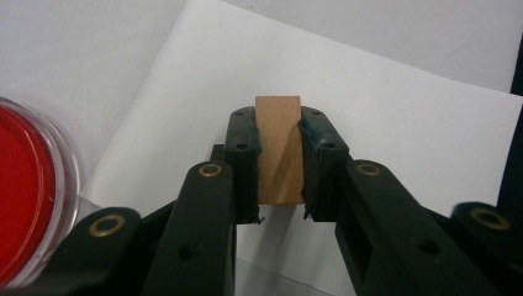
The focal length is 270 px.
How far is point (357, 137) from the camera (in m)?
0.109
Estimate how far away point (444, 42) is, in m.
0.117
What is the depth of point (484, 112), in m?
0.111
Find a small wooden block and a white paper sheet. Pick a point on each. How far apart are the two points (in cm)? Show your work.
Small wooden block: pixel (278, 109), depth ≈ 9.8 cm
White paper sheet: pixel (429, 125), depth ≈ 11.0 cm
Difference across the image ≈ 6.4 cm
Depth difference = 11.0 - 9.8 = 1.2 cm
Straight-line distance = sqrt(difference across the image^2 + depth difference^2) = sqrt(6.4^2 + 1.2^2) = 6.5 cm
